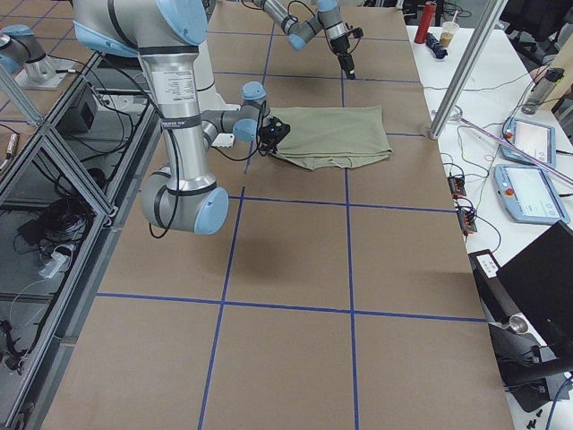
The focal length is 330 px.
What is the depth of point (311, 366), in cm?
91.6
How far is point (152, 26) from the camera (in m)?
0.601
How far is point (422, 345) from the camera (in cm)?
95.0
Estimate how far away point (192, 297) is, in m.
1.029
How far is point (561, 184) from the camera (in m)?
1.420
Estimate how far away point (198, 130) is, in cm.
72.1
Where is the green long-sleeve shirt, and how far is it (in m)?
(317, 137), 1.430 m
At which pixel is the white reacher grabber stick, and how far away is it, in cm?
(456, 116), 167.4 cm
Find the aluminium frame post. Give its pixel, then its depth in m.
(492, 14), 1.016 m
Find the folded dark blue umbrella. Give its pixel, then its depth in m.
(439, 51), 1.973 m
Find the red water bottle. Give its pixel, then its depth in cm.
(428, 14), 194.2 cm
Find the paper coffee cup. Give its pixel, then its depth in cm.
(448, 28), 200.7 cm
